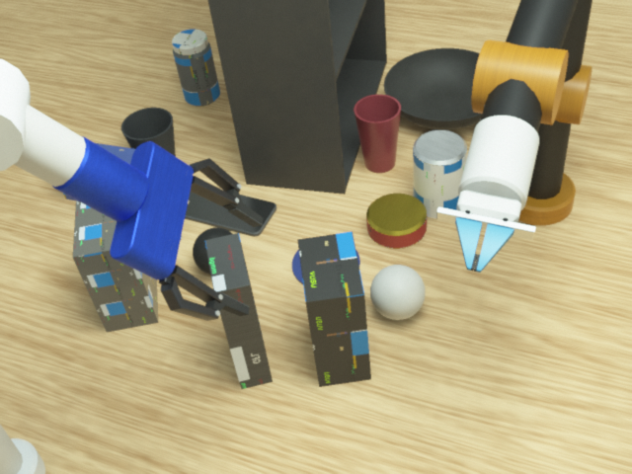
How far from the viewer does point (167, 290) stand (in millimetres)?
677

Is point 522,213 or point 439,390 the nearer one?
point 439,390

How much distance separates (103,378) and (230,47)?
0.462 metres

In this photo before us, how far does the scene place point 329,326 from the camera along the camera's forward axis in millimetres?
921

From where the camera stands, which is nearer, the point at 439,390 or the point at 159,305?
the point at 439,390

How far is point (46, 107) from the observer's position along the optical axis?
1.472 metres

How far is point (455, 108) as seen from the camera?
1353 mm

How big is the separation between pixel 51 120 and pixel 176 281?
16.5 centimetres

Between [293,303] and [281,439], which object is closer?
[281,439]

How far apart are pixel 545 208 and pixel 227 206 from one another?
54.6 centimetres

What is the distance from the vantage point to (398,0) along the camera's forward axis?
5.291 feet

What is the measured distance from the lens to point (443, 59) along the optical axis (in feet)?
4.591

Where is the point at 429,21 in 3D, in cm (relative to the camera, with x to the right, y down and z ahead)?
(21.3, -40.7, 155.1)

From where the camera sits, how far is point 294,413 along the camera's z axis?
98.2 cm

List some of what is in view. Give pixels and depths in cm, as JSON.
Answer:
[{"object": "jar", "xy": [196, 67], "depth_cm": 136.7}, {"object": "bowl", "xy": [435, 88], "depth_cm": 139.4}]

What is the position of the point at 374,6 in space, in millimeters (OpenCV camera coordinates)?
(99, -389, 1386)

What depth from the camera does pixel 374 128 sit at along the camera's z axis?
119.3cm

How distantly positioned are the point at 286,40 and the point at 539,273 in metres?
0.454
